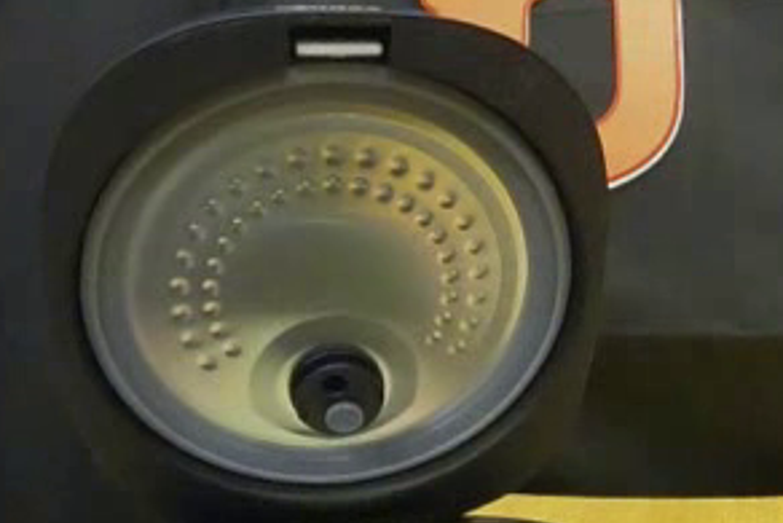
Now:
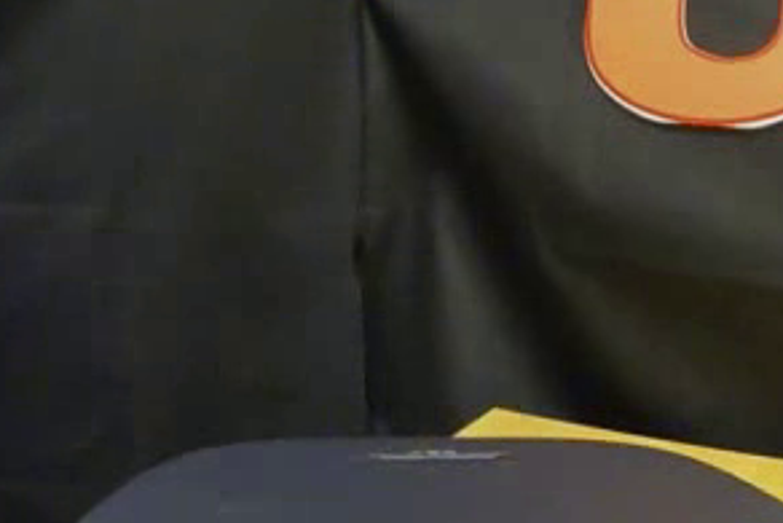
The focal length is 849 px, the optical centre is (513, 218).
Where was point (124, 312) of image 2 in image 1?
[10, 418]
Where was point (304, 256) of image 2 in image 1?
hidden
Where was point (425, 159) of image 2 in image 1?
hidden
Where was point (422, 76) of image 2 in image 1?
hidden
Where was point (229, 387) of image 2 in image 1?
[119, 490]
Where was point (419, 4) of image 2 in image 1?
hidden
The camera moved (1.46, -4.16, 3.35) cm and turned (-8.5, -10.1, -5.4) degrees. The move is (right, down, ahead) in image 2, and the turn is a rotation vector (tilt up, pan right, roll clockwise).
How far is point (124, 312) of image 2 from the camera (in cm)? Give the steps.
Match in image 1: (10, 418)
Lens distortion: too large to triangulate
Depth: about 87.7 cm
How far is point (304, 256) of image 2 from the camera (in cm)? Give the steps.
Match in image 1: hidden, so can't triangulate
Depth: about 98.9 cm
